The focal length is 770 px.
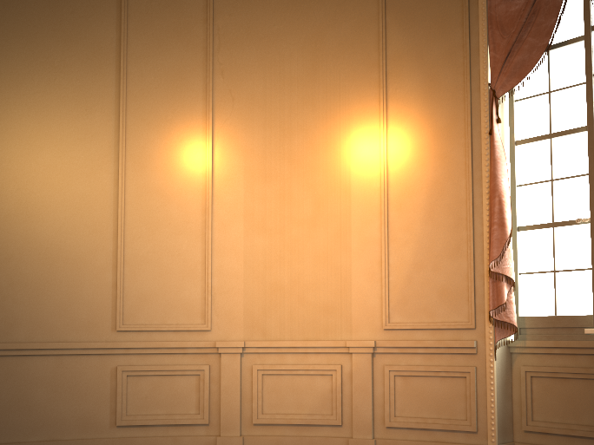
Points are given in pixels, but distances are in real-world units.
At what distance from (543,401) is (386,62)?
2.73m

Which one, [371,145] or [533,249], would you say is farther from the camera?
[371,145]

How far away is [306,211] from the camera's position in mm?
5933

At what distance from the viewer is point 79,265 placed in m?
5.84

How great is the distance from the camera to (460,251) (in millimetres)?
5408

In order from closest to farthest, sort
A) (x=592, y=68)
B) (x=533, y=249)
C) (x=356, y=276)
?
(x=592, y=68) < (x=533, y=249) < (x=356, y=276)

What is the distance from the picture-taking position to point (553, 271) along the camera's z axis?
5182 mm

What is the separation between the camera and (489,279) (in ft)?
16.9

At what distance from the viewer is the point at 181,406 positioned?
229 inches

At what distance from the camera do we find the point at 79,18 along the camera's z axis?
6.11 meters

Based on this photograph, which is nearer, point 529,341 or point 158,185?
point 529,341

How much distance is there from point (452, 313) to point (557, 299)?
0.73 m

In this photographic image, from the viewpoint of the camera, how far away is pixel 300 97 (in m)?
6.07

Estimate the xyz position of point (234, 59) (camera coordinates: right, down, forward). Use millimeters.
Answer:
(-486, -1281, 6194)

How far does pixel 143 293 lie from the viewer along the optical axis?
19.4 ft

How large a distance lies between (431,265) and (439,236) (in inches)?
8.7

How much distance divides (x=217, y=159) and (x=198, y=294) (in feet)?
3.50

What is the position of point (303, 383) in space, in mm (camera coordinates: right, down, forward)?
(48, 1220, 5755)

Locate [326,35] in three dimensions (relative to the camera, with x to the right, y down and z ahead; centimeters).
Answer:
(24, -145, 609)

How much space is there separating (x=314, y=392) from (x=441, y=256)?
140 cm

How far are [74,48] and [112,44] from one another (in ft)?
0.94

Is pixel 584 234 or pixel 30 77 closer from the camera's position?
pixel 584 234

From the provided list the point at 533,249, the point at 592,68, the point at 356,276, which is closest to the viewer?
the point at 592,68
